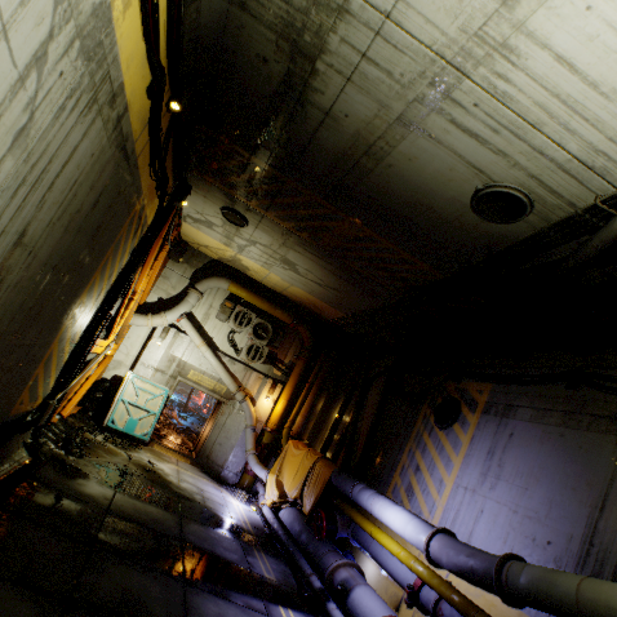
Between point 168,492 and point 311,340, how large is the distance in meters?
7.83

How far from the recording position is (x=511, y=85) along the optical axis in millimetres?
4846

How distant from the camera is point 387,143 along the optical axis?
21.0ft

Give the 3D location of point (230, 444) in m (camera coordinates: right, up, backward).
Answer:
(-2.94, -5.07, -14.76)

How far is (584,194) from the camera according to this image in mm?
5758

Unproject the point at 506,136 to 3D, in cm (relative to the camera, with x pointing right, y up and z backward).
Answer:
(238, 208, -544)

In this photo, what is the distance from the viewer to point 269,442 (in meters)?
14.9

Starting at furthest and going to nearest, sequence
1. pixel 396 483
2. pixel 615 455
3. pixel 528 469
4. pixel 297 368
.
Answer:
pixel 297 368 > pixel 396 483 > pixel 528 469 > pixel 615 455

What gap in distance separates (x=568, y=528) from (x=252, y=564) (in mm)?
5653

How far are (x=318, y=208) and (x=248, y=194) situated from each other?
1.87 meters

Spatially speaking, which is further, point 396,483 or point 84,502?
point 396,483

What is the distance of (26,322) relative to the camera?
510 cm

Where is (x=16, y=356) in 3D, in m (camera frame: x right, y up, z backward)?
(-4.05, -0.67, -5.34)

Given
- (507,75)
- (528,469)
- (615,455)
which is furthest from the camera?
(528,469)

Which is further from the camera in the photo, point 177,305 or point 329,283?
point 177,305

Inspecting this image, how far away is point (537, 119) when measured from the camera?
16.6ft

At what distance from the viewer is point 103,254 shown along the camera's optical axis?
6938 millimetres

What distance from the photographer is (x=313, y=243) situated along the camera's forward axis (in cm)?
1064

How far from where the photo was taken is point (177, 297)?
49.7 feet

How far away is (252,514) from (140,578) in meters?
6.85

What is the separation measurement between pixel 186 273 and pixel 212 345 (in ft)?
9.51

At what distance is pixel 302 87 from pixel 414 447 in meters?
8.37

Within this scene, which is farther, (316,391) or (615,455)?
(316,391)
